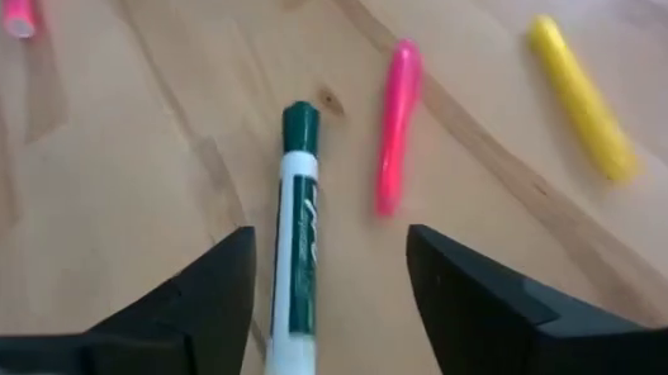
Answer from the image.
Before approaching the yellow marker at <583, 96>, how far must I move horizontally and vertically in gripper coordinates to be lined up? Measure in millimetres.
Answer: 107 millimetres right, then 27 millimetres up.
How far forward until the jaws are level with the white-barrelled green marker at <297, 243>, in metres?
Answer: About 0.045 metres.
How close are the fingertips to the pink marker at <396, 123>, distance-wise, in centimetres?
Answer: About 9.4 centimetres.
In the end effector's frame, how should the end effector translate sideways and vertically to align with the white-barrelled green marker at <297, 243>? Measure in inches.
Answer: 0.5 inches left, then 1.0 inches down.
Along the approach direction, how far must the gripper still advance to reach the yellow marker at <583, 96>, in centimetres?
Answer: About 7.4 centimetres.
